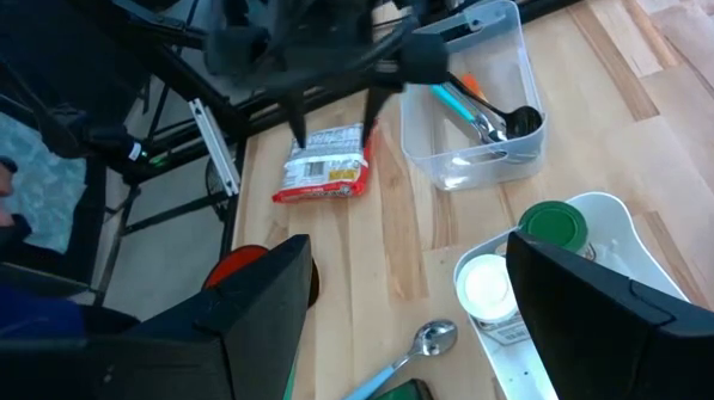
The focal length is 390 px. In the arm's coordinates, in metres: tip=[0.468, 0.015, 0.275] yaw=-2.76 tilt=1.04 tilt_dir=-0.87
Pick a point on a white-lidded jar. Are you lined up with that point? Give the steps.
White-lidded jar: pixel (484, 287)
Where the gripper would land if it went straight down: (552, 382)
Gap right in the picture ≈ -0.018 m
Gap up in the picture ≈ 0.046 m
Picture right, in the arm's axes = (cos(yaw), sin(yaw)) = (cos(-2.76), sin(-2.76)) = (-0.928, -0.372)
Picture up, in the arm's axes = (-sin(yaw), cos(yaw)) = (0.372, -0.928)
Move = gap right * picture right + gap up * picture up = -0.018 * (-0.928, -0.372) + 0.046 * (0.372, -0.928) = (0.034, -0.036) m
Goal = tip + move = (0.468, 0.015) + (0.034, -0.036) = (0.502, -0.021) m
Distance to move = sqrt(0.034^2 + (-0.036)^2) = 0.050 m
Lined up (within 0.02 m)? 0.050 >= 0.02, so no
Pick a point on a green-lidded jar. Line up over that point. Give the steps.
Green-lidded jar: pixel (554, 222)
Where the gripper would land if it went straight down: (552, 382)
Gap right in the picture ≈ 0.034 m
Gap up in the picture ≈ 0.083 m
Picture right, in the arm's axes = (cos(yaw), sin(yaw)) = (cos(-2.76), sin(-2.76)) = (-0.928, -0.372)
Picture up, in the arm's axes = (-sin(yaw), cos(yaw)) = (0.372, -0.928)
Move = gap right * picture right + gap up * picture up = 0.034 * (-0.928, -0.372) + 0.083 * (0.372, -0.928) = (-0.001, -0.090) m
Goal = tip + move = (0.468, 0.015) + (-0.001, -0.090) = (0.467, -0.075) m
Distance to move = sqrt((-0.001)^2 + (-0.090)^2) = 0.090 m
Lined up already (within 0.02 m)? 0.090 >= 0.02, so no
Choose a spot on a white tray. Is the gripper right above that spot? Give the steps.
White tray: pixel (626, 257)
Where the gripper would land if it went straight down: (552, 382)
Gap right in the picture ≈ 0.079 m
Gap up in the picture ≈ 0.084 m
Picture right, in the arm's axes = (cos(yaw), sin(yaw)) = (cos(-2.76), sin(-2.76)) = (-0.928, -0.372)
Picture up, in the arm's axes = (-sin(yaw), cos(yaw)) = (0.372, -0.928)
Move = gap right * picture right + gap up * picture up = 0.079 * (-0.928, -0.372) + 0.084 * (0.372, -0.928) = (-0.042, -0.107) m
Goal = tip + move = (0.468, 0.015) + (-0.042, -0.107) = (0.426, -0.092) m
Distance to move = sqrt((-0.042)^2 + (-0.107)^2) = 0.115 m
Lined up (within 0.02 m)? 0.115 >= 0.02, so no
